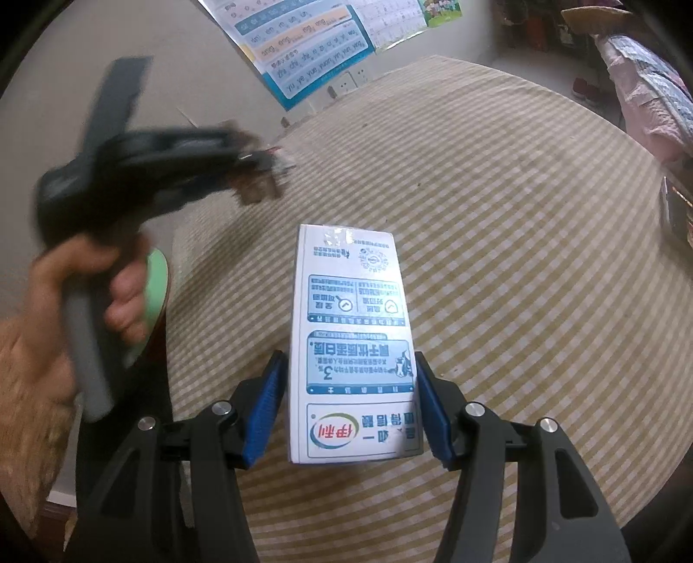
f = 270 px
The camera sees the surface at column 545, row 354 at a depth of 10.7cm.
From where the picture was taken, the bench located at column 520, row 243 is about 13.6cm away.
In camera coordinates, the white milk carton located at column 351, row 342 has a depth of 10.3cm.
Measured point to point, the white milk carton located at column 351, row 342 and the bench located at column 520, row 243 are 12.0cm apart.
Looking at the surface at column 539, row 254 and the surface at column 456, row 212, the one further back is the surface at column 456, row 212.
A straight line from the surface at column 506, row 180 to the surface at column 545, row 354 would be 12.5cm long.
